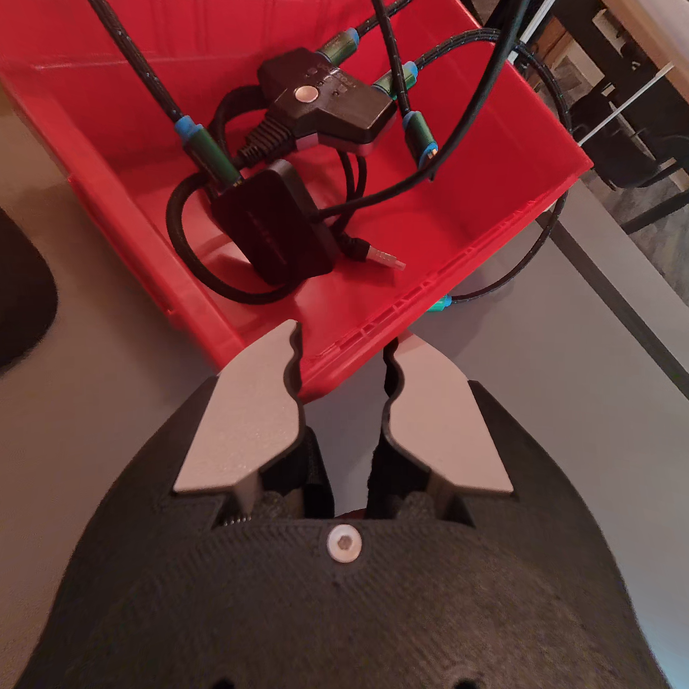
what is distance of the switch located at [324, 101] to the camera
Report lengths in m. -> roughly 0.164 metres
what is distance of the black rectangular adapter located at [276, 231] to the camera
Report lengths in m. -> roughly 0.155 metres
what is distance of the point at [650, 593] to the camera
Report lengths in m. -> roughly 0.244 metres
